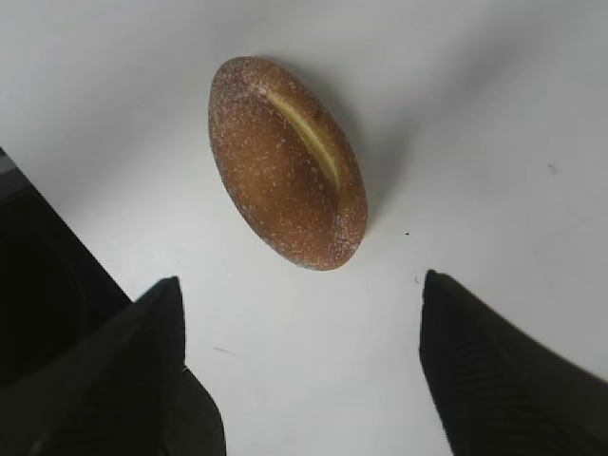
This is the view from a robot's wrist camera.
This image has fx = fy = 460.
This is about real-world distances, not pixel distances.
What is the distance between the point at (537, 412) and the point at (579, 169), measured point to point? 23.8 cm
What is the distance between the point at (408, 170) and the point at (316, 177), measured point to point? 7.7 cm
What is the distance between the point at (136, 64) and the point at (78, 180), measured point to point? 7.6 cm
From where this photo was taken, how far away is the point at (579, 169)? 26.5 cm
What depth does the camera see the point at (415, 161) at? 26.9 cm
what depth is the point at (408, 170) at 26.9 cm
